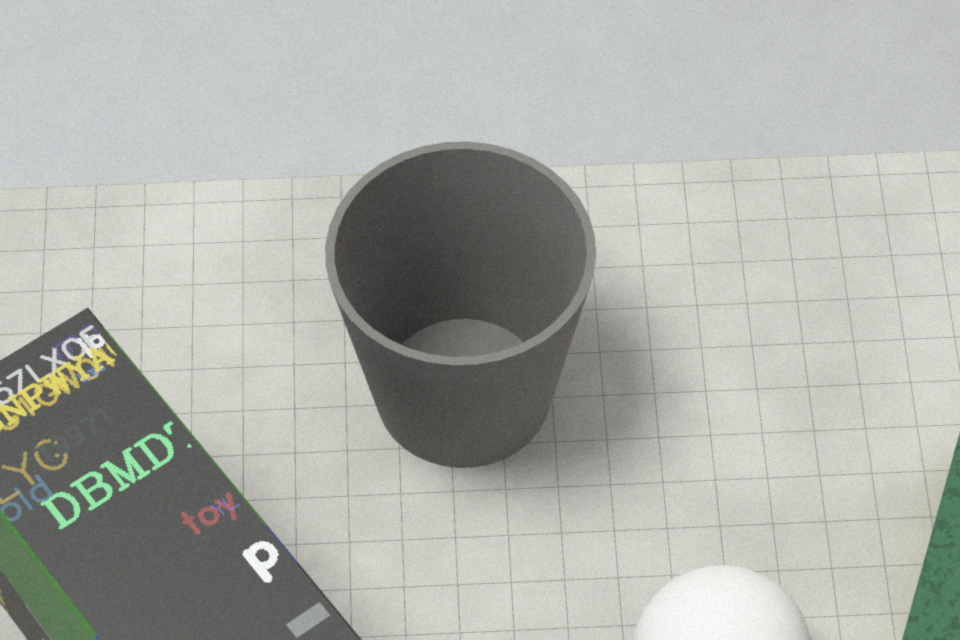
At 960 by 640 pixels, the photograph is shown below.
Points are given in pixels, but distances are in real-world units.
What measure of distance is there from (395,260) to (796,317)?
146 mm

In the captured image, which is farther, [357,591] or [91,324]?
[357,591]

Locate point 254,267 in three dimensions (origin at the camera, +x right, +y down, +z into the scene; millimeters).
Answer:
(-80, -19, 1007)

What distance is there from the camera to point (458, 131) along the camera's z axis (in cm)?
205.9

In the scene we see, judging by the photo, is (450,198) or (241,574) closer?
(241,574)

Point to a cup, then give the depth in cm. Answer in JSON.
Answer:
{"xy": [461, 291], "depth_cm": 97.9}

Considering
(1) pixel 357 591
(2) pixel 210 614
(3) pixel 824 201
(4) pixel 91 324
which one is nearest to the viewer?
(2) pixel 210 614

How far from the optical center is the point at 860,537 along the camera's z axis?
37.24 inches

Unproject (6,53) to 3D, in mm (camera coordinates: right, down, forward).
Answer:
(-351, -197, 2101)

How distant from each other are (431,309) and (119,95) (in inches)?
44.68

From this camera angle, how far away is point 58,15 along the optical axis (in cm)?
212.0

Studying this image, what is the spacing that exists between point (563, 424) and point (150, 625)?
8.04 inches

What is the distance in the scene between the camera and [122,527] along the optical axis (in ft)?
2.738

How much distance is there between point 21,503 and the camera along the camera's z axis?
83.9 cm

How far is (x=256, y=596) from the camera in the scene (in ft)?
2.696

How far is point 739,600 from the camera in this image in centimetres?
87.0

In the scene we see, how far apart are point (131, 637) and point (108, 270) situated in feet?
0.732

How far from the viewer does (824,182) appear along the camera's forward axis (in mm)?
1026
